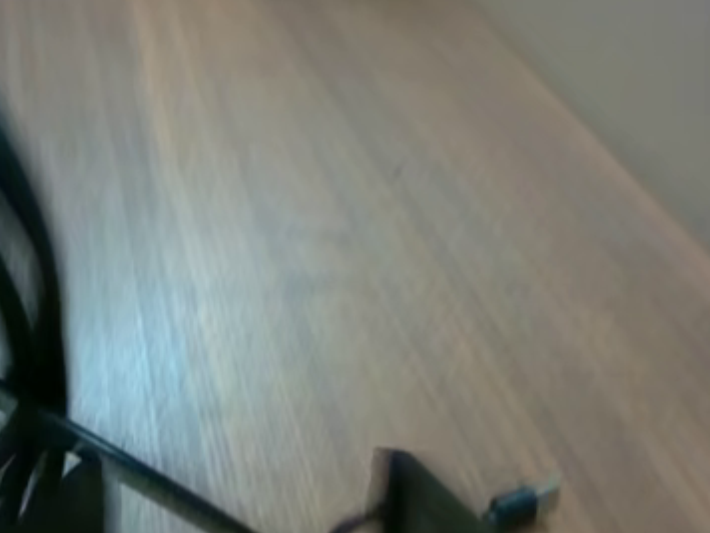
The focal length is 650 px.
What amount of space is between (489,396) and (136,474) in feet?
0.53

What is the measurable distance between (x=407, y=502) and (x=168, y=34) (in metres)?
0.41

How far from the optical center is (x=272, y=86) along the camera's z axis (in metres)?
0.43

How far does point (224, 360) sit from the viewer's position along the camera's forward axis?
10.11 inches

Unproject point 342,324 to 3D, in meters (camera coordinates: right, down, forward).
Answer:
(-0.007, 0.026, 0.298)

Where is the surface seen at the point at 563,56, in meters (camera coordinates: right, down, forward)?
(0.185, -0.189, 0.609)

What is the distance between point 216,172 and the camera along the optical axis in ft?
1.11

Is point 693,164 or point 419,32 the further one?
point 419,32

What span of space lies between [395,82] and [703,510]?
13.23 inches

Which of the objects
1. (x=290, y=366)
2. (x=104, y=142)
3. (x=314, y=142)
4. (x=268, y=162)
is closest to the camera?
(x=290, y=366)

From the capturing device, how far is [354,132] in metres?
0.42

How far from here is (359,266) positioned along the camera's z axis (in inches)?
13.06

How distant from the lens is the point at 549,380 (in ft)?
1.07

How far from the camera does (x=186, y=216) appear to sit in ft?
1.00

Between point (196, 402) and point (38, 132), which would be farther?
point (38, 132)

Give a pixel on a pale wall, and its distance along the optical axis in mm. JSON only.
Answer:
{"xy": [701, 108], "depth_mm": 506}

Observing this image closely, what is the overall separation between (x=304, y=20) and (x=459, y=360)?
1.108 ft

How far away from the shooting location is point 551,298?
376mm
